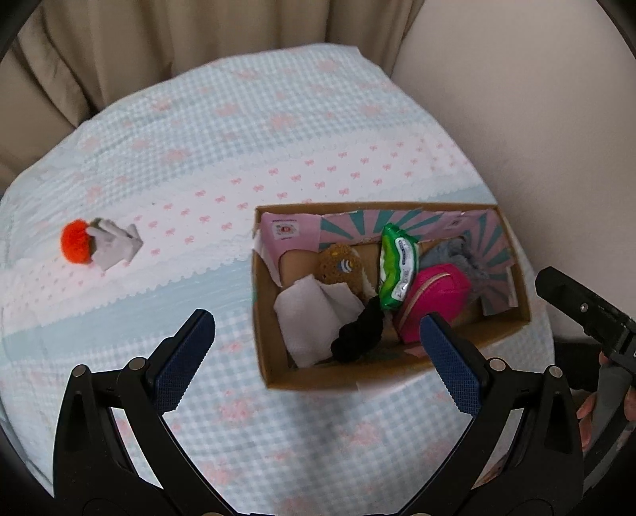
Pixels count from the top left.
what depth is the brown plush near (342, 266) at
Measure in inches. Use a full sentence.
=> From where the picture was taken, the brown plush near (342, 266) is about 11.9in away.
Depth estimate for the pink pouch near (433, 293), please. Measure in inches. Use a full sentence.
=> The image puts the pink pouch near (433, 293) at a depth of 9.0in.
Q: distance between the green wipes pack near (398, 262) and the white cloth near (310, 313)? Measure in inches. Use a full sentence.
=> Taking depth into account, the green wipes pack near (398, 262) and the white cloth near (310, 313) are 4.9in apart.
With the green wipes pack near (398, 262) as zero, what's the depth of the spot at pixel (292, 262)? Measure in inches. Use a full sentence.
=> The front-to-back separation from the green wipes pack near (398, 262) back to the spot at pixel (292, 262) is 2.5in.
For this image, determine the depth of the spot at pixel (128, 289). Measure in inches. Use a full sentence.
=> From where the picture was taken, the spot at pixel (128, 289) is about 12.1in away.
